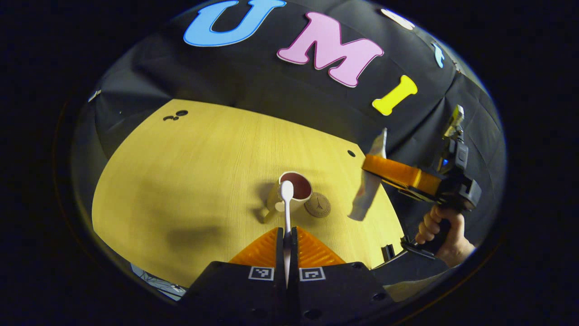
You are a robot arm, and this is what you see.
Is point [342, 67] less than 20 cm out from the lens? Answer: no
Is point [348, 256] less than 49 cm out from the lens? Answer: yes
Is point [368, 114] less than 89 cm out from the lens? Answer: yes
